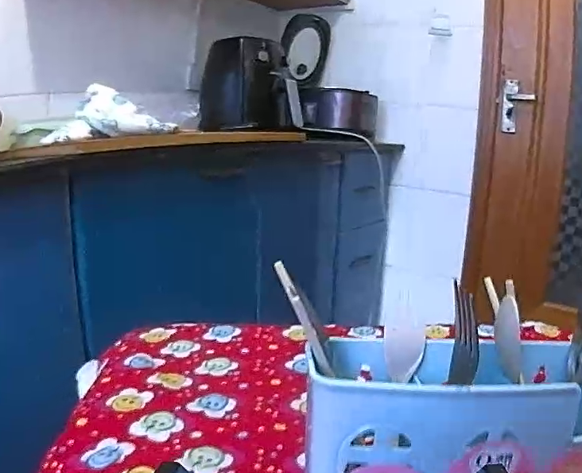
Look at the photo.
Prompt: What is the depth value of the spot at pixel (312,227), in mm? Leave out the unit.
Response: 1288

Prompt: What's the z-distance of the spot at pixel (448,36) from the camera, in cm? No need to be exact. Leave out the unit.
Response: 152

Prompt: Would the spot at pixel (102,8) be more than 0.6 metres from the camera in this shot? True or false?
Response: True.

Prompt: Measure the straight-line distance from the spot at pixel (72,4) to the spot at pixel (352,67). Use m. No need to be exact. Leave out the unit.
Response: 1.00

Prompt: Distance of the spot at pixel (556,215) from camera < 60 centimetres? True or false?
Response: False.

